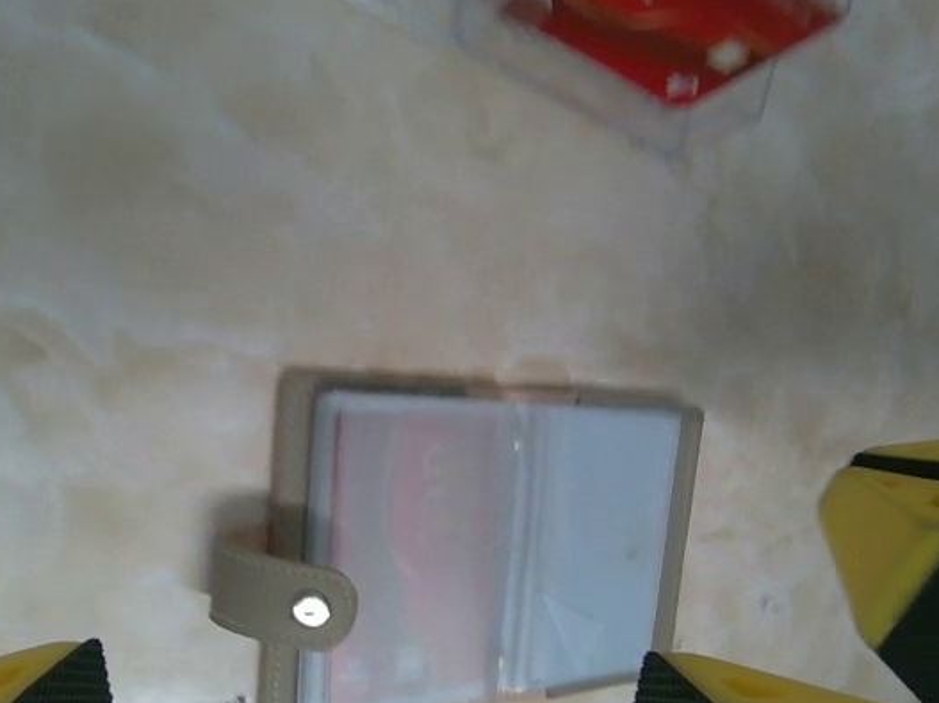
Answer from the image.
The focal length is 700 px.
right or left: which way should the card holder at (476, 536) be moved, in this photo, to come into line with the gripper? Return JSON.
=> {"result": "left"}
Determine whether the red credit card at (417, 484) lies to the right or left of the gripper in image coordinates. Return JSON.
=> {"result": "right"}
